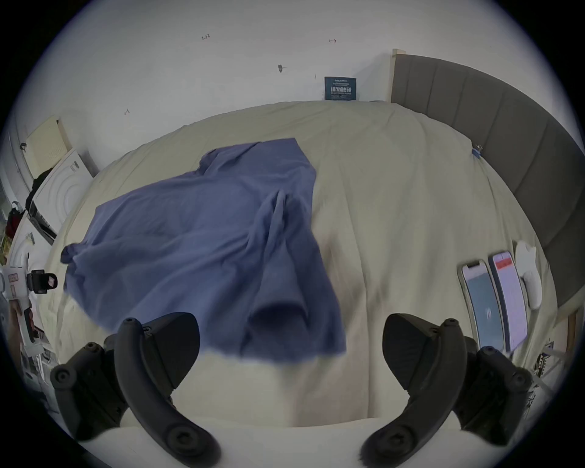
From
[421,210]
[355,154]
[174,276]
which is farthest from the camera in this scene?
[355,154]

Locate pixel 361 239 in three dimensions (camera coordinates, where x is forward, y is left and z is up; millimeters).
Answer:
(188, -79, -7)

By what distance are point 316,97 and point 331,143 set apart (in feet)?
2.273

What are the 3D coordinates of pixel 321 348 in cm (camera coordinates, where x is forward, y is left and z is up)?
(12.8, -2.5, -10.0)

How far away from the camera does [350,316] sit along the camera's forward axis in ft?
0.468

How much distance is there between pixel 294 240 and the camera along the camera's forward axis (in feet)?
0.627

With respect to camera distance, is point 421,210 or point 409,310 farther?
point 421,210

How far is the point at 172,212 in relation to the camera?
24.2 cm

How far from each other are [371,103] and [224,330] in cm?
91.1

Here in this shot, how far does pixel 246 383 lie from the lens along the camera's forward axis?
0.369ft

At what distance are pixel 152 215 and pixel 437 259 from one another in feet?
1.463

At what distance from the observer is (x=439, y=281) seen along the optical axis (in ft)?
0.481

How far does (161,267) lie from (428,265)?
33.3 centimetres

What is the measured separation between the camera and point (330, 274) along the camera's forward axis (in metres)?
0.168

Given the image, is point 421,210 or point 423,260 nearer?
point 423,260

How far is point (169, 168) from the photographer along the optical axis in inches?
13.99

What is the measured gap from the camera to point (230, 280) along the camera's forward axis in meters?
0.169

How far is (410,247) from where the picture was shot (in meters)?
0.175

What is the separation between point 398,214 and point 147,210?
42.7cm

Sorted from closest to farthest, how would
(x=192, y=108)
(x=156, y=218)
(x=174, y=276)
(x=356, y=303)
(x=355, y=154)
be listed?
(x=356, y=303), (x=174, y=276), (x=156, y=218), (x=355, y=154), (x=192, y=108)

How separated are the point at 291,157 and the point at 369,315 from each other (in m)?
0.263

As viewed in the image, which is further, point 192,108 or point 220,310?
point 192,108

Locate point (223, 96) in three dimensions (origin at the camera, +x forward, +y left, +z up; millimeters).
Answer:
(676, 366, 728)
